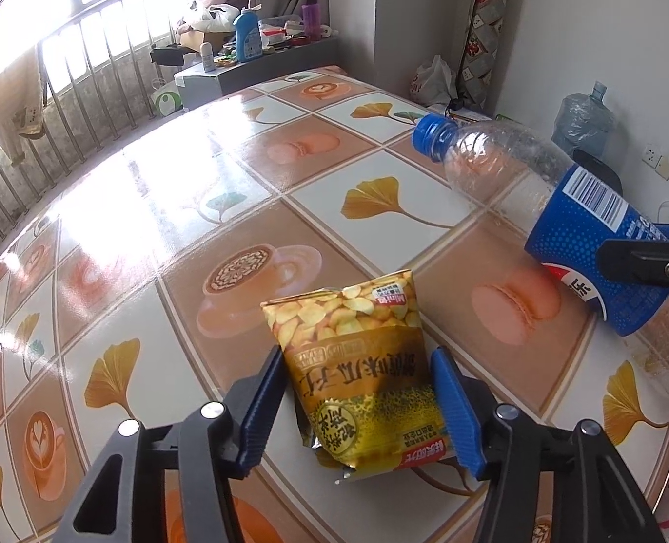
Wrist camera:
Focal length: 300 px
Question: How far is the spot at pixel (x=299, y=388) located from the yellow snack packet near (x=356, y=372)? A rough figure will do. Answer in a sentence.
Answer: The Euclidean distance from the spot at pixel (x=299, y=388) to the yellow snack packet near (x=356, y=372) measures 22mm.

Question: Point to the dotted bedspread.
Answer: No dotted bedspread in view, so I can't say.

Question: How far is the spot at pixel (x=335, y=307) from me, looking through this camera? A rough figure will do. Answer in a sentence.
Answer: Looking through the camera, the spot at pixel (x=335, y=307) is about 112mm away.

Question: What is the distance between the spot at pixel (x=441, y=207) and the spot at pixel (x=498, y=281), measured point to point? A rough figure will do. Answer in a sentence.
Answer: The distance of the spot at pixel (x=441, y=207) from the spot at pixel (x=498, y=281) is about 64mm.

